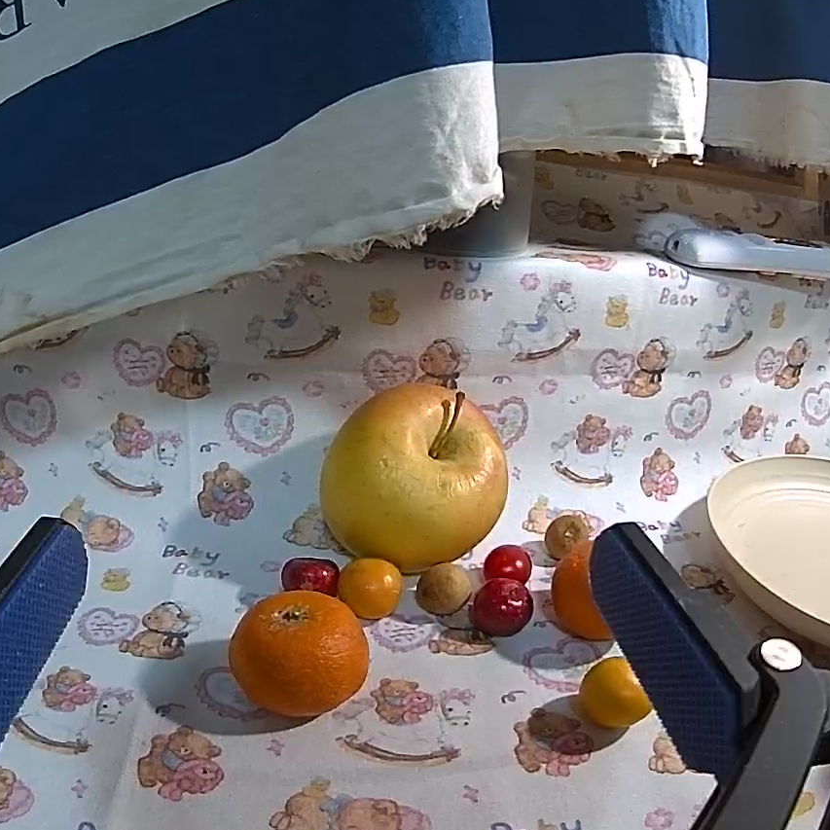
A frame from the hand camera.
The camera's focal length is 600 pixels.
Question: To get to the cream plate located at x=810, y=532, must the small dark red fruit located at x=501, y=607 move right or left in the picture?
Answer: right

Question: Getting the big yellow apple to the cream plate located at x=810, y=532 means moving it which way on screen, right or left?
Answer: right

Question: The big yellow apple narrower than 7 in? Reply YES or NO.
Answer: YES

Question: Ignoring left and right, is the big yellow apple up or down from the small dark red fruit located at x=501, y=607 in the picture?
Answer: up

